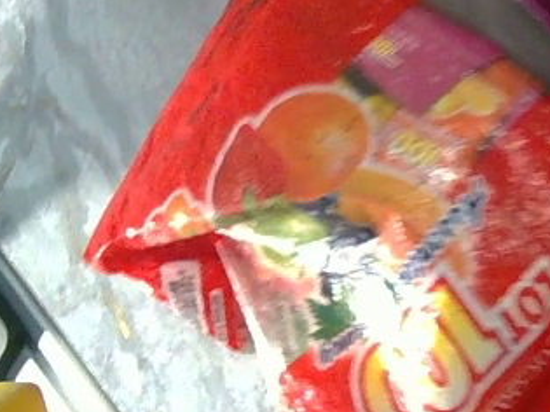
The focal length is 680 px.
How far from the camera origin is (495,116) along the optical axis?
0.564 feet

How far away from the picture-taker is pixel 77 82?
0.353 m

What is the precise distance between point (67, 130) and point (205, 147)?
0.170 m

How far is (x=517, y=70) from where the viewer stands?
179mm

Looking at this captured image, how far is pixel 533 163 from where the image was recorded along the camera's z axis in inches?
6.52

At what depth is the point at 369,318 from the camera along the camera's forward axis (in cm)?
18.3

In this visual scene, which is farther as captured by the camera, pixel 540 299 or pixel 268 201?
pixel 268 201

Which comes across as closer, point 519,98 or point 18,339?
point 519,98

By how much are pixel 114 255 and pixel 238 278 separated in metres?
0.046

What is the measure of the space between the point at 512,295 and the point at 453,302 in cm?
1.5

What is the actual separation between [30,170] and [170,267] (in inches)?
6.34

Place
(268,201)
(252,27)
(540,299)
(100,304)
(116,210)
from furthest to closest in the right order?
(100,304), (116,210), (252,27), (268,201), (540,299)

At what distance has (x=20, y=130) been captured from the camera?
37.7 centimetres

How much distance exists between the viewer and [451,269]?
166 mm

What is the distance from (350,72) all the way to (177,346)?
0.546ft

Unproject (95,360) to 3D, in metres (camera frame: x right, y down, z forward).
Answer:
(-0.082, 0.071, 0.339)

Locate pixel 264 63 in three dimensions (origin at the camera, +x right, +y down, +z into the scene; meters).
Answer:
(-0.003, -0.043, 0.206)

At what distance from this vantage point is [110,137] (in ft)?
1.110

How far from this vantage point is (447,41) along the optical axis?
0.614 ft

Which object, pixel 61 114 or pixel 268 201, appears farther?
pixel 61 114

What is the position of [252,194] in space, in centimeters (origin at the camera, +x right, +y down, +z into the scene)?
(-0.6, -0.3, 19.3)

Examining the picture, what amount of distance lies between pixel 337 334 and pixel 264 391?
102mm

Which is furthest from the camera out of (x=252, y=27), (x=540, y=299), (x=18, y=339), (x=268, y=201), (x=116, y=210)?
(x=18, y=339)
